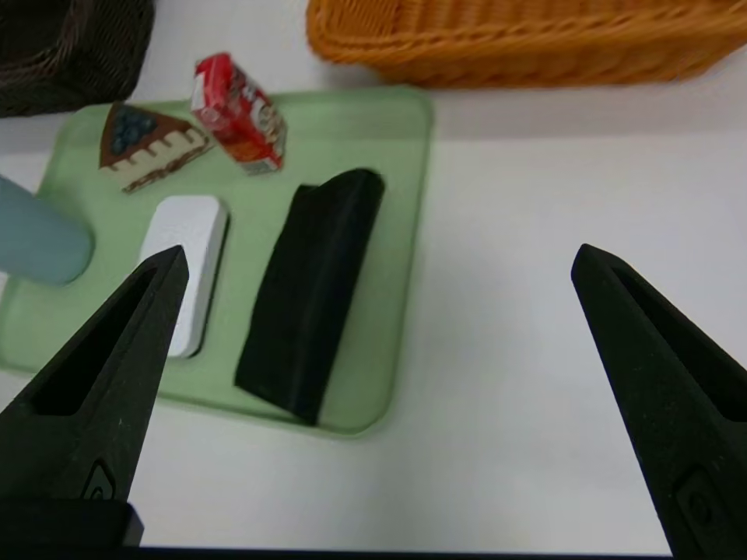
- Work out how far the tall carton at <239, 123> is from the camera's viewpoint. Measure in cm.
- 36.0 cm
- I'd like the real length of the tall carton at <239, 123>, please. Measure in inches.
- 3.8 in
